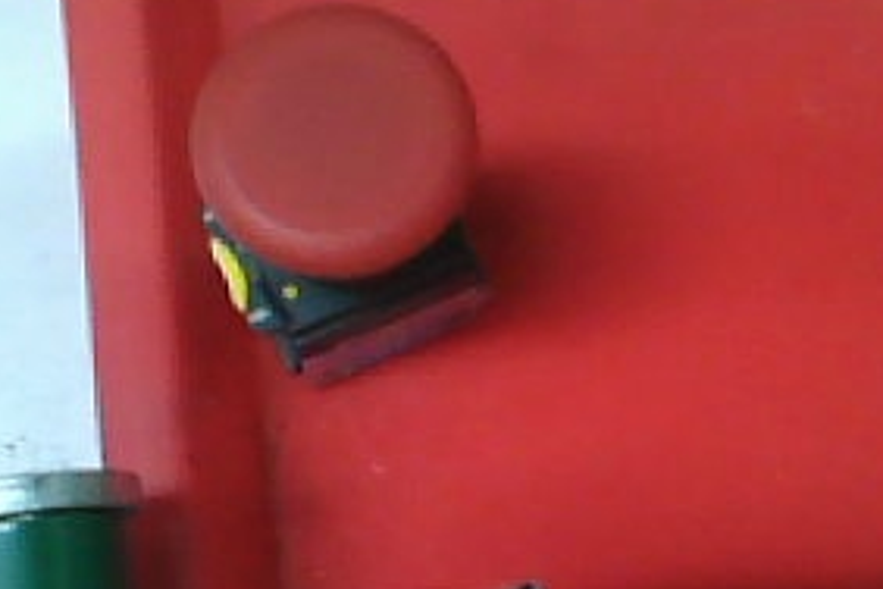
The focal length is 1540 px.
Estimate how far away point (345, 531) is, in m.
0.268
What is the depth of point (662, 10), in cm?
29.0
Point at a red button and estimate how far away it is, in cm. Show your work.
Location: (333, 133)
Endpoints: (192, 142), (474, 142)
Size in the image = 474 - 192 = 282 px
True size: about 3.8 cm
Distance = focal length * true size / size in the image = 1540 * 3.8 / 282 = 20.8 cm
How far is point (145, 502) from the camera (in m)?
0.237
